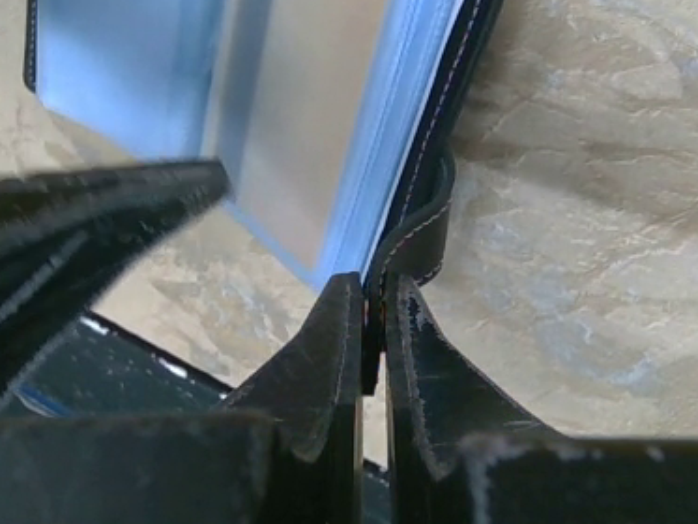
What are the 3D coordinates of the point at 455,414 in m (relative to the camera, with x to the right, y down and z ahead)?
(0.012, 0.016, 0.080)

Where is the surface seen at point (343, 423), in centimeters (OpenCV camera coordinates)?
(-0.1, 1.7, 7.8)

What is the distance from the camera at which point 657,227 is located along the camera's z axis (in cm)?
17.3

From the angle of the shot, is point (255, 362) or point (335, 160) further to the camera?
point (255, 362)

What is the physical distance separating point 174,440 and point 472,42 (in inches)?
5.14

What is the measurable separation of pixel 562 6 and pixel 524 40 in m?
0.012

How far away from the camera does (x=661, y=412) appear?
0.643ft

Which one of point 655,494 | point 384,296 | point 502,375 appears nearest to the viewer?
point 655,494

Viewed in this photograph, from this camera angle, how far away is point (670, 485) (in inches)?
1.27

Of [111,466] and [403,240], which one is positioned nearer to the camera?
[111,466]

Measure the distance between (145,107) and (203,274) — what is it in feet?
0.213

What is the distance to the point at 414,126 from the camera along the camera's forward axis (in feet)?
0.530

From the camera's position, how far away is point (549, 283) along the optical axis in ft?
0.639

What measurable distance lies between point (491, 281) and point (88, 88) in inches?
5.42

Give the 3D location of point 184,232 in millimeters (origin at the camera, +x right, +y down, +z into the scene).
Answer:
(-56, -10, 256)

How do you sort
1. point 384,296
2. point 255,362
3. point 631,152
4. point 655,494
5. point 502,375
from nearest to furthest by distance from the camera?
1. point 655,494
2. point 384,296
3. point 631,152
4. point 502,375
5. point 255,362

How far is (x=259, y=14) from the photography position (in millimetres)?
184

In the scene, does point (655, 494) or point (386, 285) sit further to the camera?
point (386, 285)

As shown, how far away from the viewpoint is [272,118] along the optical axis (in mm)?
193

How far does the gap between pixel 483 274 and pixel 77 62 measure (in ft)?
0.459

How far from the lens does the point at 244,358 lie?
0.271m

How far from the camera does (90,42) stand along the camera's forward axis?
220 mm

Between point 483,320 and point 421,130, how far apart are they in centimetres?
7.1
